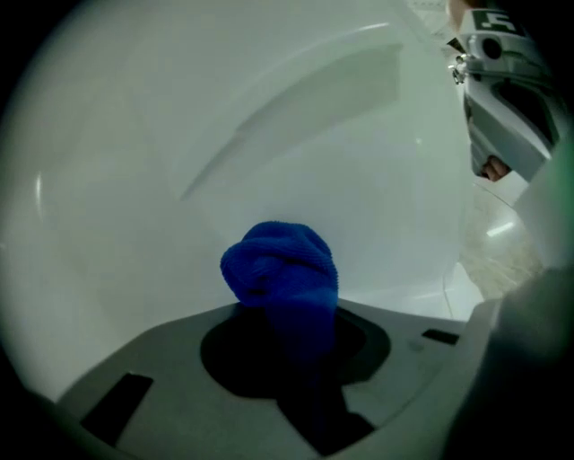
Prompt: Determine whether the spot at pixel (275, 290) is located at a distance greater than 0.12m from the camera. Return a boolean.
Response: false

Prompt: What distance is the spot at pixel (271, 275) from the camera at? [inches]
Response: roughly 3.1in

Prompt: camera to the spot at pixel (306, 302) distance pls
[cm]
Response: roughly 7.0cm

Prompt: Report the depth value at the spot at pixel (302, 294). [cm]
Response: roughly 7.2cm

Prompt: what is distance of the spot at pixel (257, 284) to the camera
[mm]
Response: roughly 79mm

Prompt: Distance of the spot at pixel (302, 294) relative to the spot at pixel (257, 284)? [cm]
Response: roughly 2.8cm

